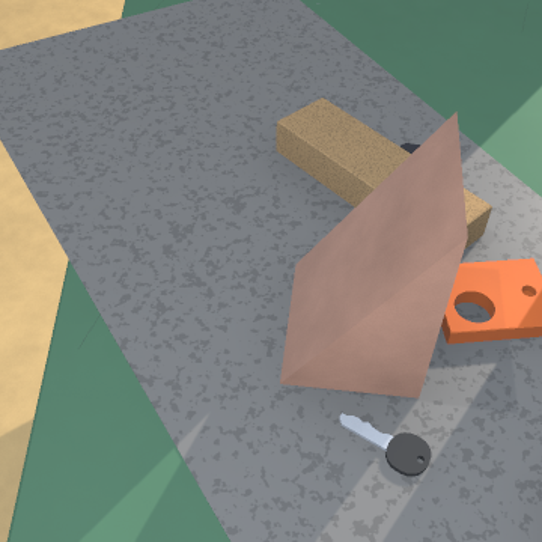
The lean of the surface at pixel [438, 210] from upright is 31°.
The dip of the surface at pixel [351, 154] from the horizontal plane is 0°.
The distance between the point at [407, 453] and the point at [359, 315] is 7.7cm.
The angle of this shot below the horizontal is 48°.
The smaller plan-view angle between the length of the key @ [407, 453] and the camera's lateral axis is 34°.
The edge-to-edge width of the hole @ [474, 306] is 2.4cm.
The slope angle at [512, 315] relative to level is 0°.
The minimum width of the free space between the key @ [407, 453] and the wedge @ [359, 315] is 1.6cm.
